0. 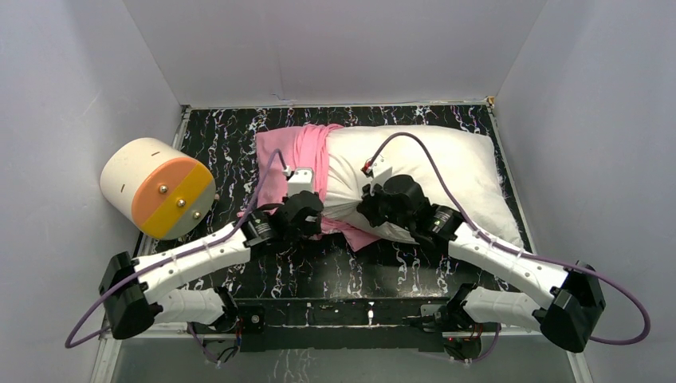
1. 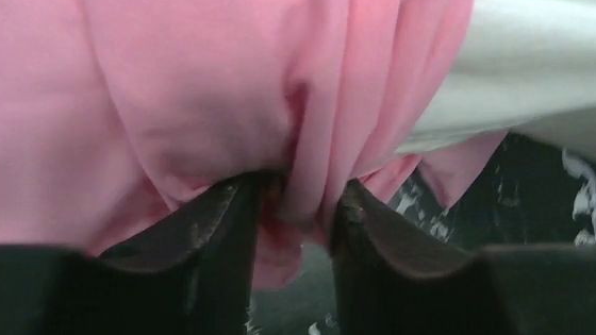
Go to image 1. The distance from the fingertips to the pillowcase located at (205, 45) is 5.8cm.
